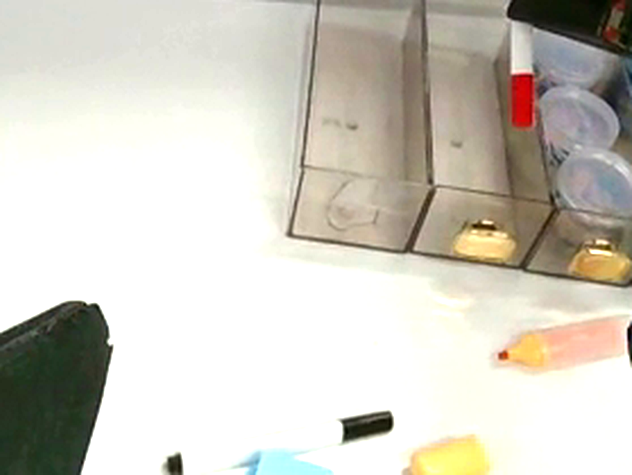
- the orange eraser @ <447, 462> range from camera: 0.47m
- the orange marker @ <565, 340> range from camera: 0.54m
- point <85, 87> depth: 0.61m
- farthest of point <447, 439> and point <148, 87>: point <148, 87>
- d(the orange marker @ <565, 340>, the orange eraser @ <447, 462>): 0.12m
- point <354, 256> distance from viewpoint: 0.56m
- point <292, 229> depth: 0.56m
